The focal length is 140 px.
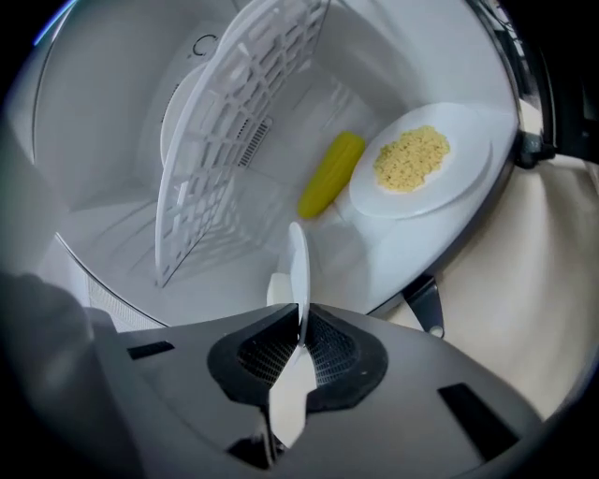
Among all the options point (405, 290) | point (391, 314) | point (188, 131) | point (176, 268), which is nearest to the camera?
point (188, 131)

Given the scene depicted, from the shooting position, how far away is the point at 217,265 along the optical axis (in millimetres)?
207

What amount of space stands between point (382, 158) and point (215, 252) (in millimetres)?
281

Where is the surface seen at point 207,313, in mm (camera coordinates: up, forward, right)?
(-98, 145, -117)

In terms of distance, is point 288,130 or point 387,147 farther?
point 288,130

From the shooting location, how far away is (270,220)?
276 millimetres

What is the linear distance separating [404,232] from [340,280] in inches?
2.84

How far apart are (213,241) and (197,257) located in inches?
2.04

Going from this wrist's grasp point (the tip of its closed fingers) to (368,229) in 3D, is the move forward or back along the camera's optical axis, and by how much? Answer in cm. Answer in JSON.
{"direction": "forward", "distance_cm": 2.4}

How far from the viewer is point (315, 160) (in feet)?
0.719

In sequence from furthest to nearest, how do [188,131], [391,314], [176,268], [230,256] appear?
[230,256]
[176,268]
[391,314]
[188,131]

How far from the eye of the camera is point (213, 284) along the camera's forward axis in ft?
0.589

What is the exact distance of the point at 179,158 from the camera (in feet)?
0.233

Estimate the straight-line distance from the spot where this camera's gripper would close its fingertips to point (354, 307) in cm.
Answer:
5.3

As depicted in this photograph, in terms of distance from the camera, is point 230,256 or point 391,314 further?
point 230,256

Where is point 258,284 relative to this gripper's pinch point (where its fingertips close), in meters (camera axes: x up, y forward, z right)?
(-0.032, 0.124, -0.065)

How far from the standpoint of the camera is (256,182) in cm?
24.0

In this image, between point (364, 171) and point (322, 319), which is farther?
point (364, 171)

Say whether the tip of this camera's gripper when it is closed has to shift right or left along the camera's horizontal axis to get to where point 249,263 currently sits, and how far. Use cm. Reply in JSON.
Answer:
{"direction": "left", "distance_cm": 8.9}

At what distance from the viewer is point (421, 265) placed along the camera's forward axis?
0.260 ft

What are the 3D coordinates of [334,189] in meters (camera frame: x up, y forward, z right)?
(0.071, 0.207, 0.051)

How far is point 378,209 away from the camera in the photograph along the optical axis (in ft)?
0.387

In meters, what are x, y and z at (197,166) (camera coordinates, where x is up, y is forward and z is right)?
(0.061, 0.101, -0.091)

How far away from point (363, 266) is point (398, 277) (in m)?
0.033

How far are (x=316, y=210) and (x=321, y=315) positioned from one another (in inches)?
6.89

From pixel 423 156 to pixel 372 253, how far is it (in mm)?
99

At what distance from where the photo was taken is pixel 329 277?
5.69 inches
